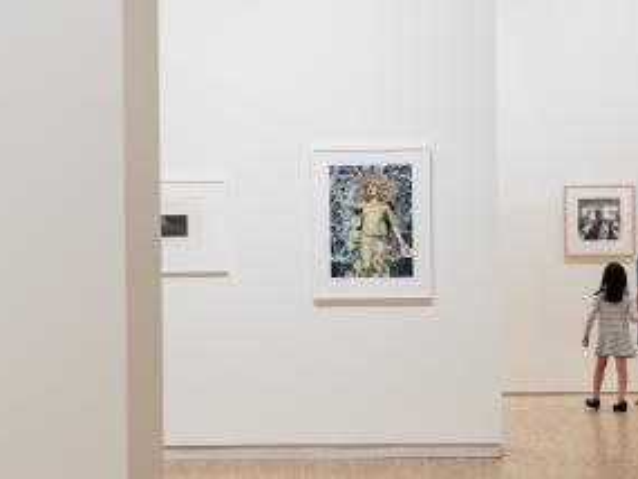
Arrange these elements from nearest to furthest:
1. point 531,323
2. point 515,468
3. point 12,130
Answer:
point 12,130
point 515,468
point 531,323

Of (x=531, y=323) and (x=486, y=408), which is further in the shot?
(x=531, y=323)

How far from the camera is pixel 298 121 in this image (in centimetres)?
1401

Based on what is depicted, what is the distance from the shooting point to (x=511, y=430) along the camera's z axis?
16225mm

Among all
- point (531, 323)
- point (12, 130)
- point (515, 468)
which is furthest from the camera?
point (531, 323)

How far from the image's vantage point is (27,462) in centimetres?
617

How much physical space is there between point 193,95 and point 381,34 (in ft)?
6.06

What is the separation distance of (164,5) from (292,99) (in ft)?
4.97

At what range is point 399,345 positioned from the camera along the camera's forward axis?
13987 millimetres

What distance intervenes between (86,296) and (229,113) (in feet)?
26.5

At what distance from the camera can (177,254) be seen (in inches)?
557

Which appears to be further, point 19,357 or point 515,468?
point 515,468

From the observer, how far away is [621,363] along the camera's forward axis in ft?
59.8

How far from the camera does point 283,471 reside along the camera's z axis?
524 inches

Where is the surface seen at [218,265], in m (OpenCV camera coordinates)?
(-0.95, 0.24, 14.12)

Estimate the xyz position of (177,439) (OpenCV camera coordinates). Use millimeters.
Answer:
(-1333, 1893, 14176)

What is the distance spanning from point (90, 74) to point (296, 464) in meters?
8.14

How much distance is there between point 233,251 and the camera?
1414cm

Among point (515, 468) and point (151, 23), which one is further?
point (515, 468)

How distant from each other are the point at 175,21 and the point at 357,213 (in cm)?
249

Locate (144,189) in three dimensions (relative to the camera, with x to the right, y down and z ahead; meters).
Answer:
(-0.77, -0.22, 6.61)

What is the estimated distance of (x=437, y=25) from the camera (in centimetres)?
1385

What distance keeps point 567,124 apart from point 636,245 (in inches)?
73.8
